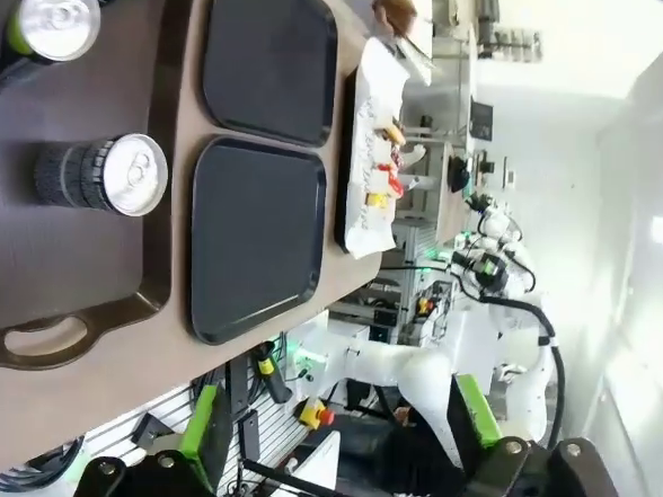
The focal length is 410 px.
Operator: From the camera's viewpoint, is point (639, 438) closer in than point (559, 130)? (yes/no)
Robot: yes
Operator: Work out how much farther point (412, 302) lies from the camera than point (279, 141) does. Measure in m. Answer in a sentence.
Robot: The front-to-back separation from point (279, 141) back to point (412, 302) is 2.43 m.
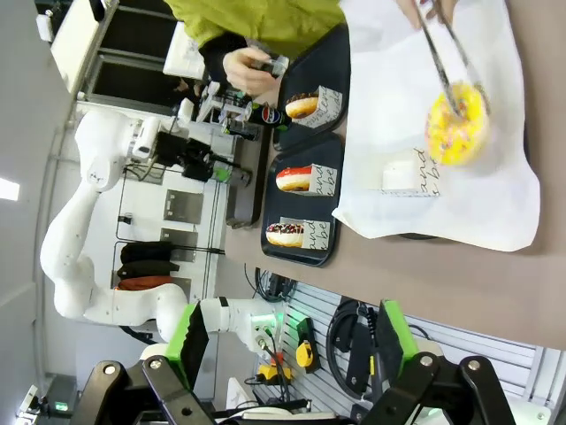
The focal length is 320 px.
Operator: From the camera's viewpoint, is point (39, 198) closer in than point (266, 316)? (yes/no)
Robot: no
